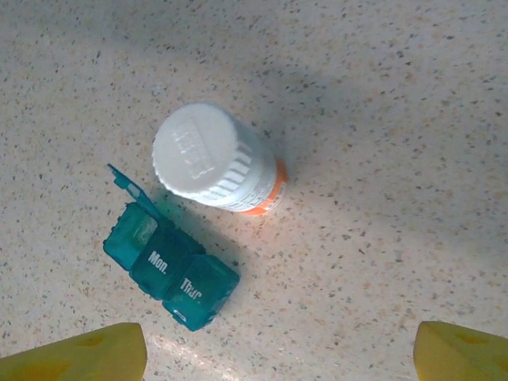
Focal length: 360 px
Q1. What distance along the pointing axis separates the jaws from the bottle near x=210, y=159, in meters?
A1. 0.072 m

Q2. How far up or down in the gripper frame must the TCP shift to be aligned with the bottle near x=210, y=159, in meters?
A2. Up by 0.025 m

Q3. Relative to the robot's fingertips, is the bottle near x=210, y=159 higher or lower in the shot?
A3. Higher

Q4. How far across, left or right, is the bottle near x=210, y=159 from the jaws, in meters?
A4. Left by 0.027 m

